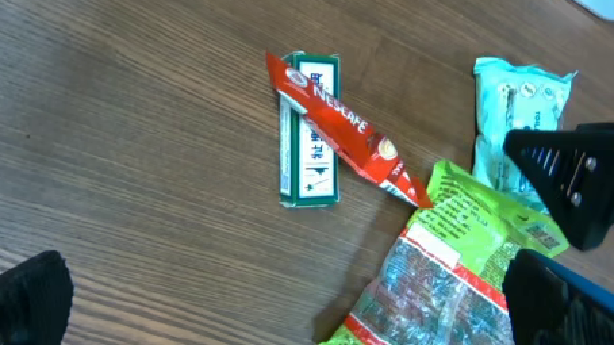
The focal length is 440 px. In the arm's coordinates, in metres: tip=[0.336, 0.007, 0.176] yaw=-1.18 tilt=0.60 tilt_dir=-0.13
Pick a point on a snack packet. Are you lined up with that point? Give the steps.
Snack packet: at (363, 146)
Going straight down, the gripper lands at: (190, 188)
Gap right in the picture ≈ 0.106 m
Gap up in the picture ≈ 0.027 m
Picture right, in the arm's axes = (cos(yaw), sin(yaw)) = (cos(-1.18), sin(-1.18)) = (0.381, -0.925)
Picture up, in the arm's axes = (-sin(yaw), cos(yaw)) = (0.925, 0.381)
Move = gap right * picture right + gap up * picture up = 0.106 * (0.381, -0.925) + 0.027 * (0.925, 0.381) = (0.065, -0.088) m
Goal = tip + move = (0.336, 0.007) + (0.065, -0.088) = (0.401, -0.081) m
Distance to move = sqrt(0.065^2 + (-0.088)^2) = 0.109 m
Lined up (within 0.02 m)? 0.109 >= 0.02, so no
